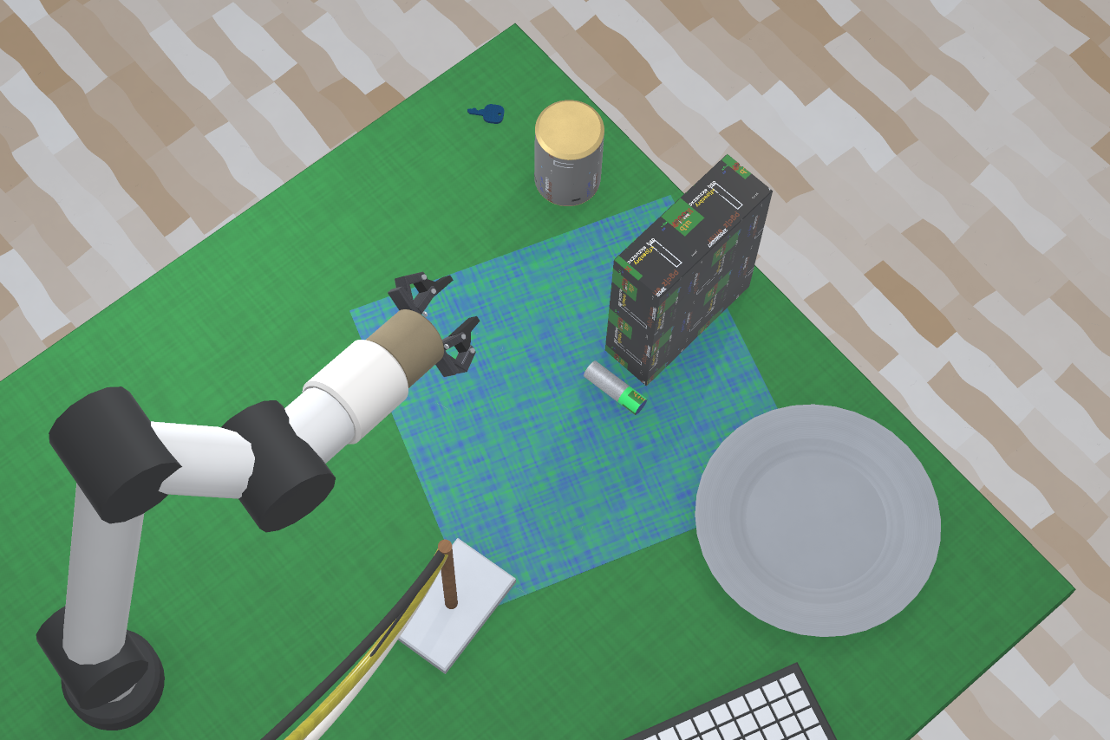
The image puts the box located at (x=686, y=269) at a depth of 1.84 metres.
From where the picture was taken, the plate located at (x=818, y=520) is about 1.96 metres away.
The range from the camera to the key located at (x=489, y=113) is 2.15 metres.
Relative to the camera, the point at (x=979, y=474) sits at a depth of 2.89 metres.
